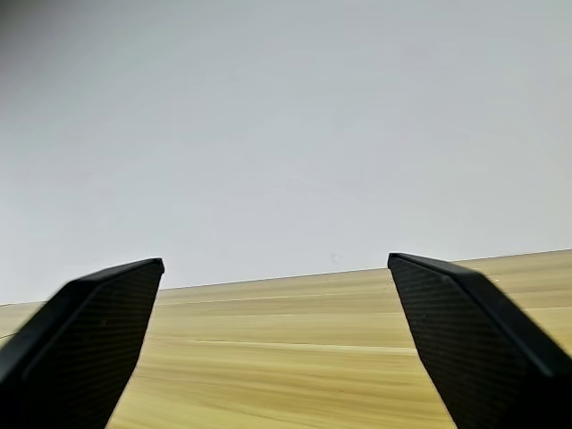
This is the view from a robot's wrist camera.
[INFO] depth of the spot at pixel (403, 85): 49.3 cm.
[INFO] the spot at pixel (118, 275) camera distance: 7.0 cm.
[INFO] the spot at pixel (251, 71) distance from viewpoint: 62.2 cm.
[INFO] the spot at pixel (405, 298) → the spot at pixel (251, 71) length: 66.4 cm.
[INFO] nearer to lens (the spot at pixel (385, 95) / the spot at pixel (502, 304)): The spot at pixel (502, 304).
[INFO] distance camera to the spot at pixel (137, 336): 8.1 cm.
[INFO] the spot at pixel (405, 298) z-depth: 9.1 cm.
[INFO] measured distance the spot at pixel (502, 304) to the spot at pixel (403, 85): 54.5 cm.
